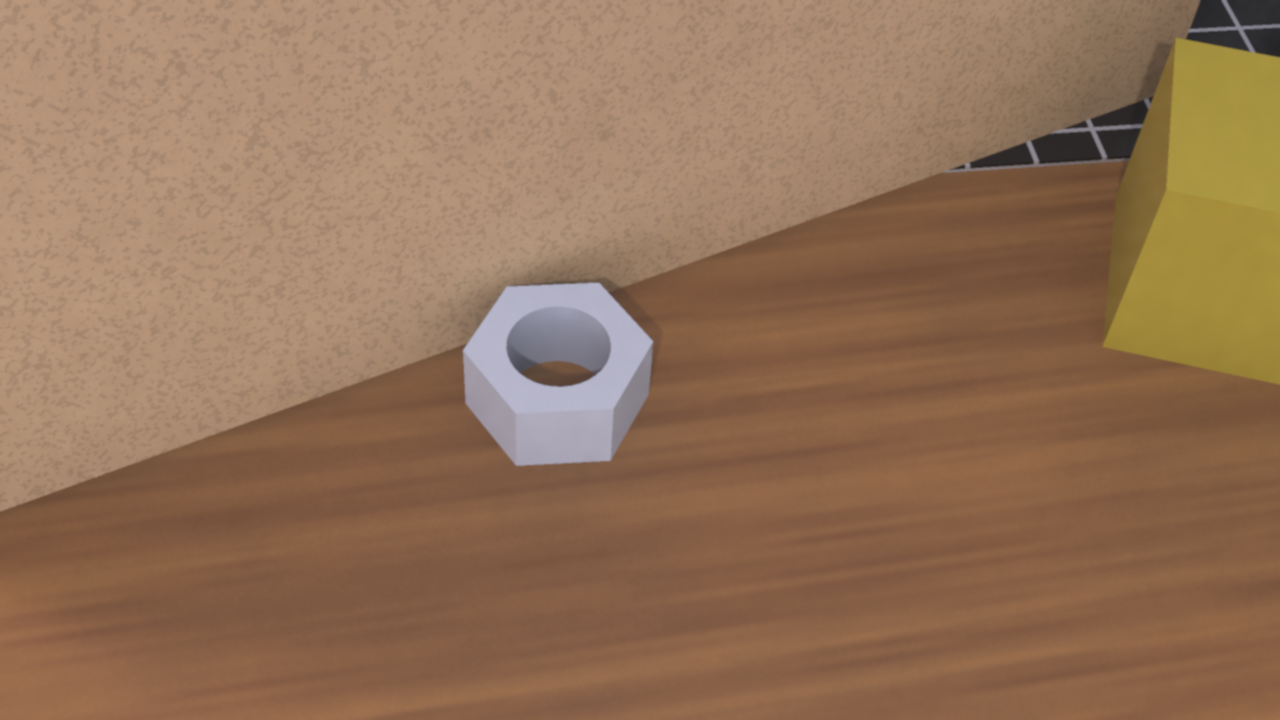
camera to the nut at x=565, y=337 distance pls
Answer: 34.1 cm
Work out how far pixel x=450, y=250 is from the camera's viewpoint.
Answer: 32.4 cm
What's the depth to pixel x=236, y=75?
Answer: 26.9 cm
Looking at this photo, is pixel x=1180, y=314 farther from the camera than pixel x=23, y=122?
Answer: yes
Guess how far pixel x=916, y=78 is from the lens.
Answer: 35.6 cm
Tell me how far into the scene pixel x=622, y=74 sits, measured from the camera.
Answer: 31.2 cm
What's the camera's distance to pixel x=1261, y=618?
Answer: 31.6 cm
